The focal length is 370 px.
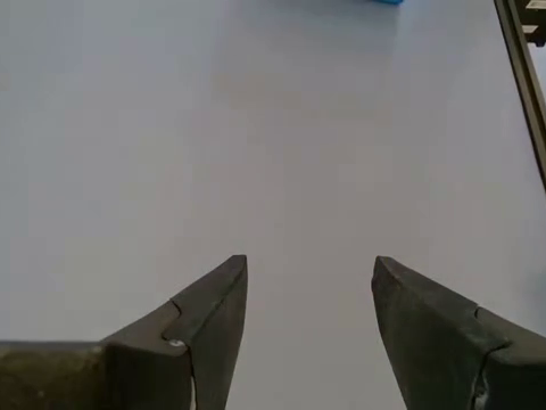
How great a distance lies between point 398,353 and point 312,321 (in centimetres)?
17.6

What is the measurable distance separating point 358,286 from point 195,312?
213 mm

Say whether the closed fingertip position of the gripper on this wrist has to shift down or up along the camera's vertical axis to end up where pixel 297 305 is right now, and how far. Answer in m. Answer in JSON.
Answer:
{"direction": "down", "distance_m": 0.050}

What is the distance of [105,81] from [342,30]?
212 millimetres

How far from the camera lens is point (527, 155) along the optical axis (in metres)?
0.311

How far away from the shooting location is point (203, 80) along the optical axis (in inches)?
12.08

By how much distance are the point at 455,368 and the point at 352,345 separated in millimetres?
201

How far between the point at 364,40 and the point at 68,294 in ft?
1.039

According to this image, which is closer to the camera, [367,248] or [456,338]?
[456,338]

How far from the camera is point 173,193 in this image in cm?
27.4

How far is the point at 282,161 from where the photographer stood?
28.9 centimetres

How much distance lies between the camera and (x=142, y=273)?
0.253 metres

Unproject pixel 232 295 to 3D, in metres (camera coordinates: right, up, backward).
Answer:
(-0.009, -0.020, -0.082)

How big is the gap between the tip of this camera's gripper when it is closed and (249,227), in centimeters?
16.3

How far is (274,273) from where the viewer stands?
0.261m

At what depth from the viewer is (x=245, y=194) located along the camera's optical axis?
27.8 centimetres

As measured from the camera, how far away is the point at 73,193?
26.7 cm

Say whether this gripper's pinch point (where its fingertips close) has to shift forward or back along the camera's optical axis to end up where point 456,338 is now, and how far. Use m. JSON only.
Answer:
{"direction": "back", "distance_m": 0.047}

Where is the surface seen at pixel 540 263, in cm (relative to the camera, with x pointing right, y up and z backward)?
(20.5, -4.5, -28.1)

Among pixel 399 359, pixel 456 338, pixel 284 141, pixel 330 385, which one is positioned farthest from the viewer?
pixel 284 141

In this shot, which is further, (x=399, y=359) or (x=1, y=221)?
(x=1, y=221)

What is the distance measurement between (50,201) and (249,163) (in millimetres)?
148

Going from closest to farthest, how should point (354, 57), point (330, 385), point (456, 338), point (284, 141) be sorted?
point (456, 338) → point (330, 385) → point (284, 141) → point (354, 57)

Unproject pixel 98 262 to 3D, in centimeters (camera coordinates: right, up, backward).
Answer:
(-12.1, -4.0, -25.3)

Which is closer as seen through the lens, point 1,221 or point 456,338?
point 456,338

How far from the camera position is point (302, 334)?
9.85 inches

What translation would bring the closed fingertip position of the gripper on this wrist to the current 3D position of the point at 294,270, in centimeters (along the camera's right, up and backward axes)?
(0.6, -2.7, -15.4)
